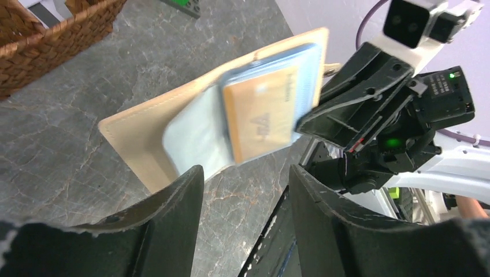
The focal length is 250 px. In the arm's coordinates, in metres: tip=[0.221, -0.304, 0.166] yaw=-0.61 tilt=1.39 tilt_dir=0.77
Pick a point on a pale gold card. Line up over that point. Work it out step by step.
Pale gold card: pixel (259, 97)
Going straight down, the gripper lands at: (137, 204)
Gap right in the image ≈ 0.011 m
Gap up in the image ≈ 0.055 m
Image right, in the arm's axes = (cos(yaw), sin(yaw)) = (cos(-0.61), sin(-0.61)) = (0.820, -0.573)
Image up, in the arm's axes = (-sin(yaw), cos(yaw)) = (0.573, 0.820)
Move = gap right × image right + gap up × image up = 0.011 × (0.820, -0.573) + 0.055 × (0.573, 0.820) = (0.041, 0.039) m
Target = tip + move = (0.221, -0.304) + (0.041, 0.039) = (0.262, -0.265) m
Distance to move = √(0.041² + 0.039²) = 0.057 m
Lined up already (within 0.02 m)? 0.057 ≥ 0.02, so no
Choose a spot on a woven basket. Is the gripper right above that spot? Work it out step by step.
Woven basket: pixel (36, 48)
Going straight down, the gripper lands at: (137, 204)
Gap right in the image ≈ -0.112 m
Gap up in the image ≈ 0.079 m
Image right, in the arm's axes = (cos(yaw), sin(yaw)) = (cos(-0.61), sin(-0.61)) = (0.820, -0.573)
Image up, in the arm's axes = (-sin(yaw), cos(yaw)) = (0.573, 0.820)
Move = gap right × image right + gap up × image up = -0.112 × (0.820, -0.573) + 0.079 × (0.573, 0.820) = (-0.047, 0.129) m
Target = tip + move = (0.221, -0.304) + (-0.047, 0.129) = (0.174, -0.175) m
Distance to move = √((-0.047)² + 0.129²) = 0.137 m
Lined up (within 0.02 m)? 0.137 ≥ 0.02, so no
